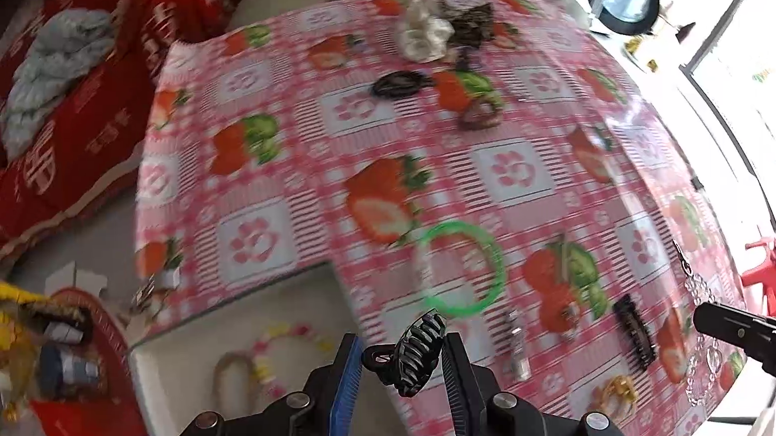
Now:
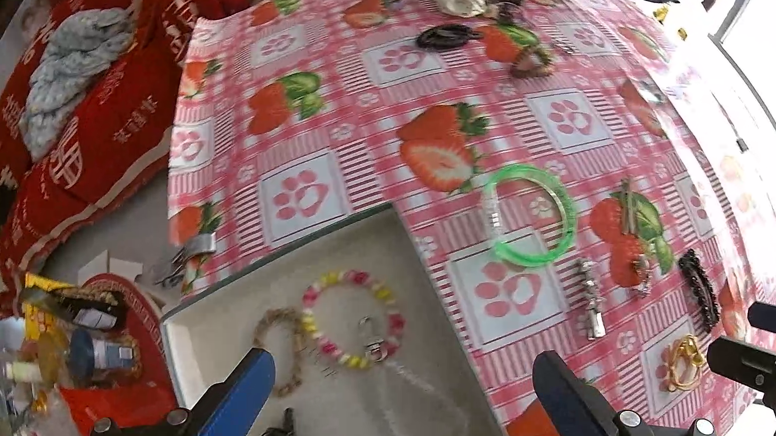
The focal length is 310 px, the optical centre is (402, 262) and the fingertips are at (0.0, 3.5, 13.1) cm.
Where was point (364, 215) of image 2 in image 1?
[307, 270]
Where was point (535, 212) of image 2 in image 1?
[467, 265]
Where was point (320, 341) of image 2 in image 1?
[270, 386]
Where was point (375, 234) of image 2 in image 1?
[317, 287]
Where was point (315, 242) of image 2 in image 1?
[263, 291]
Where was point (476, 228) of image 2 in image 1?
[409, 280]
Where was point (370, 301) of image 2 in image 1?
[312, 351]
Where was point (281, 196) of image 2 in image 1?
[237, 241]
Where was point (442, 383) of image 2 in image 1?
[375, 420]
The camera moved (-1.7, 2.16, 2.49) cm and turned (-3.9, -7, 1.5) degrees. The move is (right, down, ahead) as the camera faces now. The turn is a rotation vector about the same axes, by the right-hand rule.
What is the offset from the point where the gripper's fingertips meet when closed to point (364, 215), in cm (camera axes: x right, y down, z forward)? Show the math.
Same point in image 1: (307, 270)
Lens distortion: small
Without the rotation = (307, 270) rotated by (3.9, 7, -1.5) degrees = (347, 251)
Disparity in y = 251 - 215 = 36 px
Pixels from centre = 251 - 262 = -11 px
Depth = (focal length * move down - pixels from centre * move ahead) / disparity = (310 * 2.16 - (-11) * 2.49) / 36 = (669.6 - (-27.39)) / 36 = 696.99 / 36 = 19.4 cm
Right of the camera = (x - centre x) * depth / focal length = (364 - 402) * 19.4 / 310 = -2.4 cm
Down from the camera = (y - centre y) * depth / focal length = (215 - 262) * 19.4 / 310 = -2.9 cm
Offset = (right, down, depth) - fingertips = (-2.4, -2.9, 19.4) - (0.0, 3.5, 13.1) = (-2.4, -6.4, 6.3) cm
If I closed now, would that point be between the fingertips? no
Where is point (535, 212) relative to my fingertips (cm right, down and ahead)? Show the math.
Same point in image 1: (467, 265)
Lens distortion: too large to triangulate
Depth ~ 21.7 cm
Right of the camera ~ 10.1 cm
Down from the camera ~ -3.8 cm
Offset = (right, down, depth) - fingertips = (10.1, -3.8, 21.7) - (0.0, 3.5, 13.1) = (10.1, -7.3, 8.6) cm
If I closed now, would that point be between the fingertips? no
